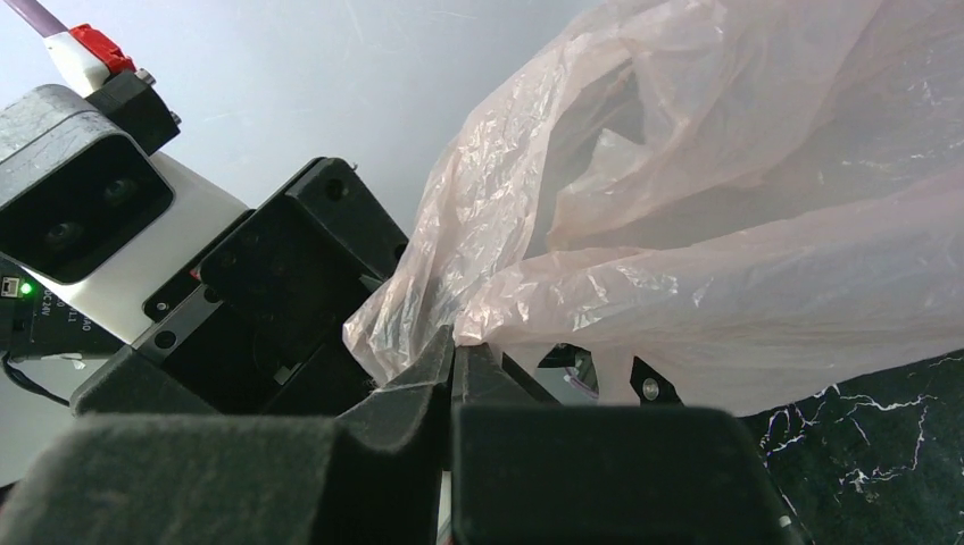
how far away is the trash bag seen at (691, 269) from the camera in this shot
12.4 cm
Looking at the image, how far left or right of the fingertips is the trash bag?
6.1 cm right
